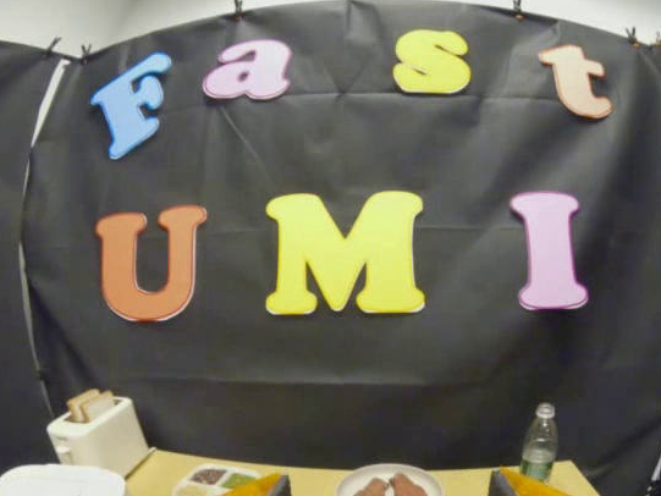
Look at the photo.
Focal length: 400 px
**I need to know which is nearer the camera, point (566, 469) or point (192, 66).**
point (566, 469)

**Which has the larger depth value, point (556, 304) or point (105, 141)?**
point (105, 141)

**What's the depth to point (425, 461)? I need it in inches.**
around 30 in

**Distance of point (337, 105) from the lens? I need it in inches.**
around 37 in

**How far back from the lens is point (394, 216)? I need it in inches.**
around 34 in

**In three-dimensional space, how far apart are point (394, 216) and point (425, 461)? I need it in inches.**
around 26 in

